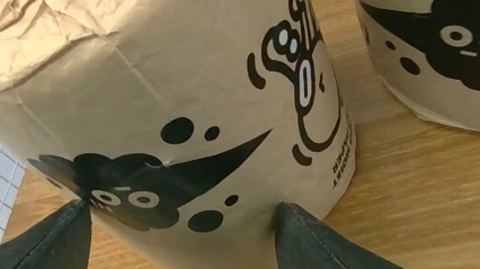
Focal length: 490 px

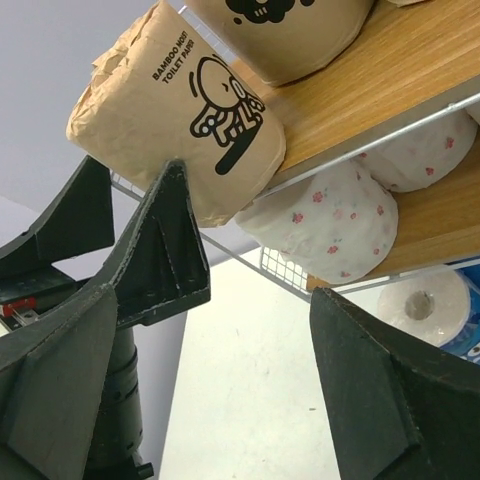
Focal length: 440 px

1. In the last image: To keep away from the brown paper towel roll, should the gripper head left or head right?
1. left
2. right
2
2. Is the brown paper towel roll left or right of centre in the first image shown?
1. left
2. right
1
